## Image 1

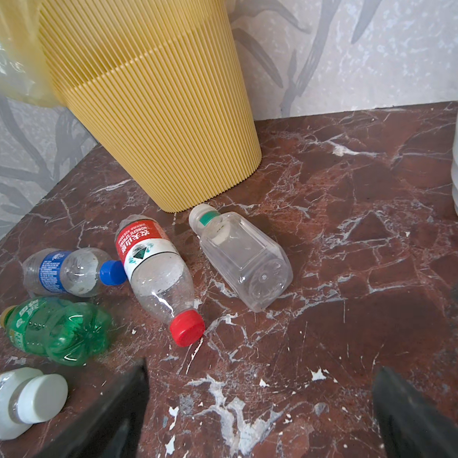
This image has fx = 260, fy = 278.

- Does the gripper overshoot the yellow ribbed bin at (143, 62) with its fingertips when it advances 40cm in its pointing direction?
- Yes
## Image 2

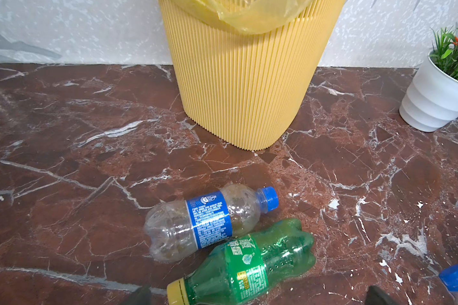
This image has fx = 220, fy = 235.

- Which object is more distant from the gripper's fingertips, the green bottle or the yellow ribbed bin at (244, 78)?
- The yellow ribbed bin
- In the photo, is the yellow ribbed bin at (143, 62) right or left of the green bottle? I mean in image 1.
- Right
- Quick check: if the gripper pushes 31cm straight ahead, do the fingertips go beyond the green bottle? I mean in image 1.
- Yes
